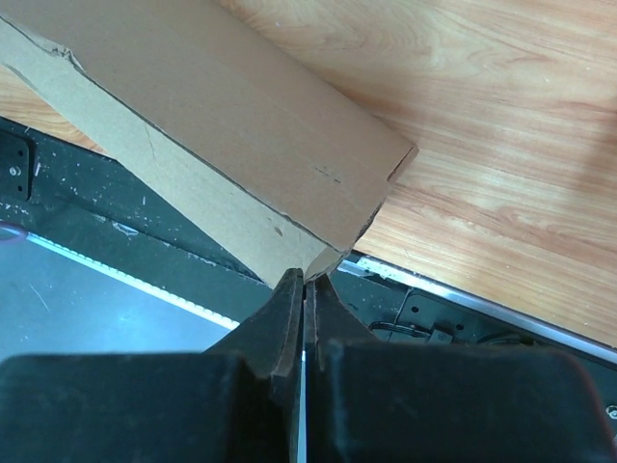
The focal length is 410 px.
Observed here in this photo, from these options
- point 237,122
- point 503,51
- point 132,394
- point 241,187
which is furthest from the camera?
point 503,51

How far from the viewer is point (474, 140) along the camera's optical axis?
31.9cm

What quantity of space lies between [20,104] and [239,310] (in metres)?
0.32

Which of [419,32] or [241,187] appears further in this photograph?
[419,32]

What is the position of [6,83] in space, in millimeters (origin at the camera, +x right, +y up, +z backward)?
(-315, 154, -422)

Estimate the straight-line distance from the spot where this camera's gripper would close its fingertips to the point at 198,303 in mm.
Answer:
306

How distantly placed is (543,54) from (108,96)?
0.28 m

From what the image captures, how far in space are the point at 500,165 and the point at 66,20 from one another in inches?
11.67

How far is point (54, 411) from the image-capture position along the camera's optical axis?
0.103 feet

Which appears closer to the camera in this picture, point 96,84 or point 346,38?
point 96,84

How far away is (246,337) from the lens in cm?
8.5

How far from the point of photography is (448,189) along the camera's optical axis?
0.34 metres

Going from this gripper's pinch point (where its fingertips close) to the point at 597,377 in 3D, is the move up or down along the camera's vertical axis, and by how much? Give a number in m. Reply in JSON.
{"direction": "down", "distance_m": 0.102}

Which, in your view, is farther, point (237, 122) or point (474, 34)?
point (474, 34)

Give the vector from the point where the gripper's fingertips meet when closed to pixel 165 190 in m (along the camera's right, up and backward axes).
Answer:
(-0.058, 0.036, -0.040)

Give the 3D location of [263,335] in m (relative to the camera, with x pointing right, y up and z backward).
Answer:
(-0.009, -0.021, -0.085)

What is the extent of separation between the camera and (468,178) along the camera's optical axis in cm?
32.8

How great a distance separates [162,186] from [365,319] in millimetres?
251

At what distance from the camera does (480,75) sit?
0.30 m

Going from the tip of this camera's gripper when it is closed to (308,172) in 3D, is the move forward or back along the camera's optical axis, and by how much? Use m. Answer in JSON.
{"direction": "forward", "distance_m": 0.035}

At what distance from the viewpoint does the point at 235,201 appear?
0.571 feet

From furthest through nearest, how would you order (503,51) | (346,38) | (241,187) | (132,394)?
(346,38) → (503,51) → (241,187) → (132,394)

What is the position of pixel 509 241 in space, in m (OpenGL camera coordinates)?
(0.162, -0.008, -0.334)

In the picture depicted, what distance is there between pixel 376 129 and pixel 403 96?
42 millimetres

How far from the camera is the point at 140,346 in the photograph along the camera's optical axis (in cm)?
47.6

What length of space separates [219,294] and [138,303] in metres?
0.11

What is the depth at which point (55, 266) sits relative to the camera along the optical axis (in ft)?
1.56
